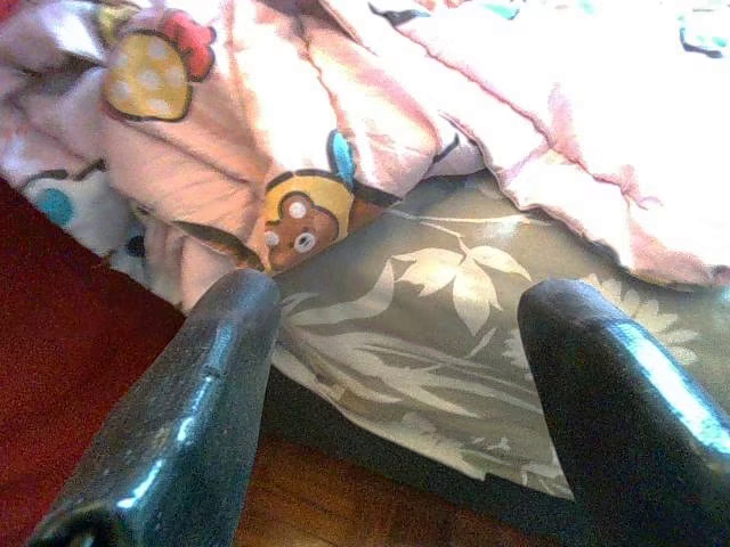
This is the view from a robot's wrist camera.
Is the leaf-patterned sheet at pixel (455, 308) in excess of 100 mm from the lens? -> yes
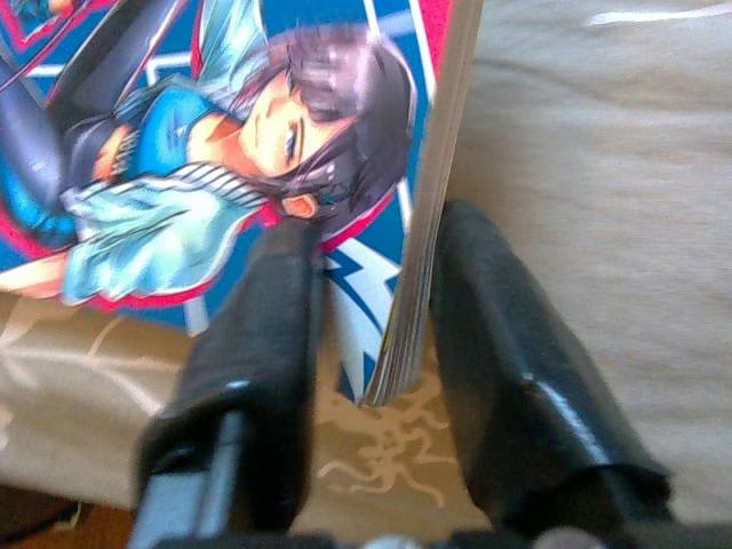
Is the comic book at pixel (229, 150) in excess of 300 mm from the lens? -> no
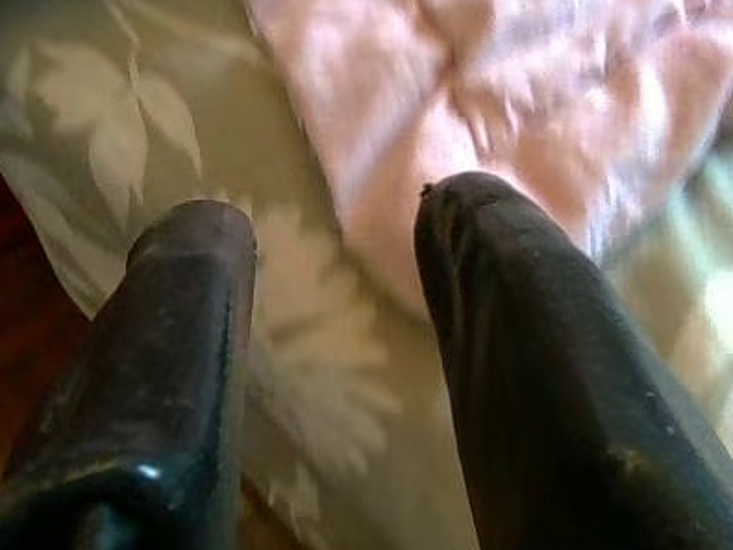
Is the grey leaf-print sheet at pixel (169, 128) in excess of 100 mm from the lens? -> yes
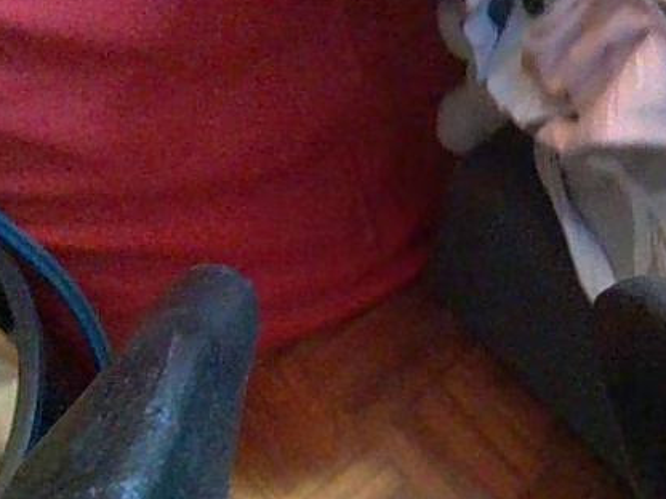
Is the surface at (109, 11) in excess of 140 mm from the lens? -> yes
